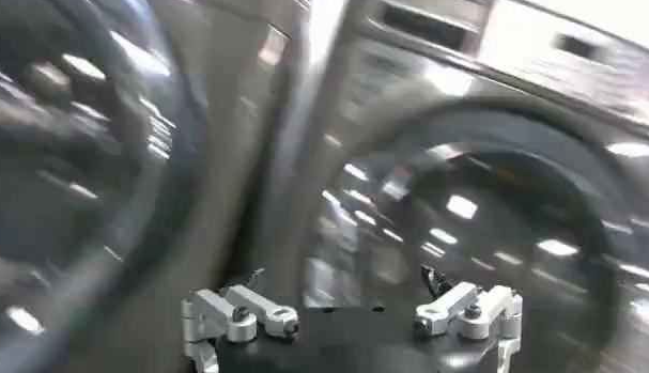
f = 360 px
### What is the distance between the camera and the spot at pixel column 226, row 238? No need to be exact.
59 centimetres

### i need the depth for the spot at pixel column 539, row 268
No need to be exact.
59 centimetres

### Distance of the spot at pixel column 423, row 180 from the lens? No need to be exact.
56 centimetres

### What is the distance between the camera and the spot at pixel column 512, row 234? No need to be exact.
59 centimetres

### Where along the depth axis is the spot at pixel column 348, row 63, counting from the camera? No need to be exact.
54 centimetres

